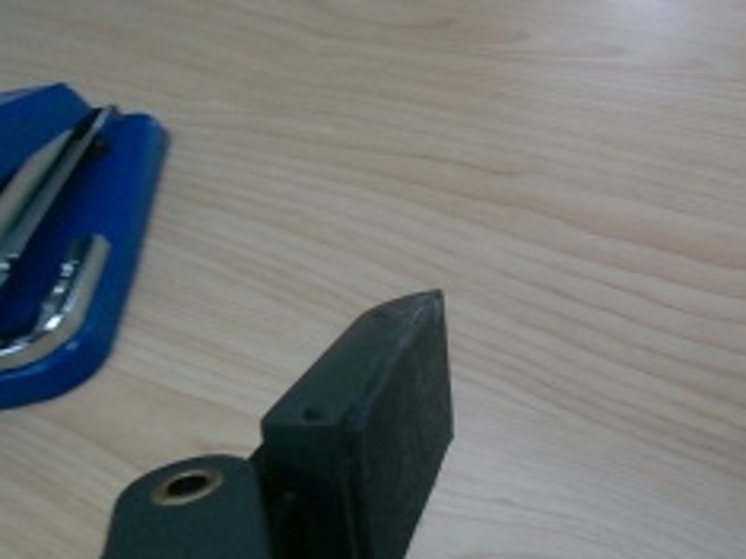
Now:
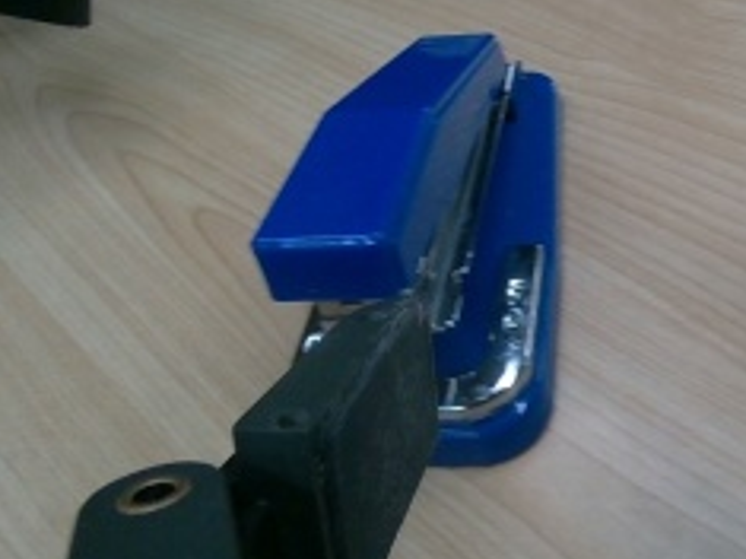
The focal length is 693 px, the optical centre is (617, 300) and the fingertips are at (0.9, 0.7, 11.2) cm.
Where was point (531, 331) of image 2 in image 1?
[80, 294]
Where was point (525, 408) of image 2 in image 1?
[75, 349]
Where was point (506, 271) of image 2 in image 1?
[65, 257]
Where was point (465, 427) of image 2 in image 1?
[18, 368]
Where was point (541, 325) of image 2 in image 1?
[99, 292]
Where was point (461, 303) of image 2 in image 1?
[1, 280]
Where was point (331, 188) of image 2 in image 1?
out of view
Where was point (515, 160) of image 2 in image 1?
[100, 180]
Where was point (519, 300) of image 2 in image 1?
[71, 274]
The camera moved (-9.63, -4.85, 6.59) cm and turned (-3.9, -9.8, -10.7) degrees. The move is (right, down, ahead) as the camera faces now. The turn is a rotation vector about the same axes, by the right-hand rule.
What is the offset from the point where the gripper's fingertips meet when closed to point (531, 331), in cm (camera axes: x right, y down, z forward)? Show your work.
Match in image 1: (80, 294)
Lens distortion: small
With the camera's turn undone = (80, 294) rotated by (3.9, 9.8, 10.7) degrees = (259, 170)
Disparity in x = 259 - 531 = -272 px
Pixels from centre = 259 - 617 = -358 px
Depth = (focal length * move right - pixels from centre * move ahead) / disparity = (693 * (-9.63) - (-358) * 6.59) / (-272) = (-6673.59 - (-2359.22)) / (-272) = -4314.37 / (-272) = 15.9 cm
Right of the camera = (x - centre x) * depth / focal length = (531 - 617) * 15.9 / 693 = -2.0 cm
Down from the camera = (y - centre y) * depth / focal length = (331 - 300) * 15.9 / 693 = 0.7 cm
From the fingertips = (right, down, depth) - fingertips = (-2.0, 0.7, 15.9) - (0.9, 0.7, 11.2) = (-2.9, 0.0, 4.7) cm
Would closing now pinch that exact spot? no
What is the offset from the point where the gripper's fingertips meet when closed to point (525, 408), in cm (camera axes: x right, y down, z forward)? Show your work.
Match in image 1: (75, 349)
Lens distortion: small
With the camera's turn undone = (75, 349) rotated by (3.9, 9.8, 10.7) degrees = (248, 219)
Disparity in x = 248 - 525 = -277 px
Pixels from centre = 248 - 617 = -369 px
Depth = (focal length * move right - pixels from centre * move ahead) / disparity = (693 * (-9.63) - (-369) * 6.59) / (-277) = (-6673.59 - (-2431.71)) / (-277) = -4241.88 / (-277) = 15.3 cm
Right of the camera = (x - centre x) * depth / focal length = (525 - 617) * 15.3 / 693 = -2.0 cm
Down from the camera = (y - centre y) * depth / focal length = (408 - 300) * 15.3 / 693 = 2.4 cm
From the fingertips = (right, down, depth) - fingertips = (-2.0, 2.4, 15.3) - (0.9, 0.7, 11.2) = (-2.9, 1.7, 4.1) cm
Would closing now pinch that exact spot? no
